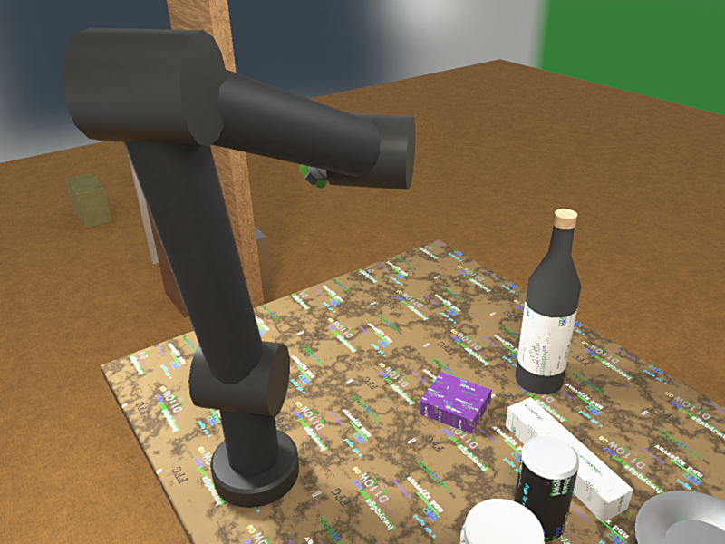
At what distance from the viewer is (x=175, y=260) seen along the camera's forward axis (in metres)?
0.615

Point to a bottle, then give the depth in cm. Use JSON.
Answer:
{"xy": [550, 313], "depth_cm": 92.7}

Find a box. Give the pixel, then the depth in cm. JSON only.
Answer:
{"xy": [592, 471], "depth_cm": 82.6}

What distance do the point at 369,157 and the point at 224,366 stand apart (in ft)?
0.960

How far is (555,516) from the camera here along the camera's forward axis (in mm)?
753

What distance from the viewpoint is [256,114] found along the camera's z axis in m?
0.576

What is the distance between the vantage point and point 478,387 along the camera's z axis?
0.983 meters

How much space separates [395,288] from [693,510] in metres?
0.651

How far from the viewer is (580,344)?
111.4 cm

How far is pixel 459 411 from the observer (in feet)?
3.083

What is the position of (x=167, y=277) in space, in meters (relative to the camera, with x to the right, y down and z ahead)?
(-0.859, 0.026, 2.785)

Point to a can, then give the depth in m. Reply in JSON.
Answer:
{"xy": [547, 482], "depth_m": 0.724}

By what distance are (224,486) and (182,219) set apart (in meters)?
0.413

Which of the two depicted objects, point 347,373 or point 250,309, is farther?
point 347,373

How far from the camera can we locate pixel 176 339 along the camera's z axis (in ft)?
3.773

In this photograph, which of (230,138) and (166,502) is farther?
(166,502)

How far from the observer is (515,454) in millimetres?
903

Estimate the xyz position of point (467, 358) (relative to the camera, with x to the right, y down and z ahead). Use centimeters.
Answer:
(18.0, 14.9, 108.8)

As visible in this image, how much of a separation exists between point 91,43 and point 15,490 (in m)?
1.924

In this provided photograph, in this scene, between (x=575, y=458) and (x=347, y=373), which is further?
(x=347, y=373)
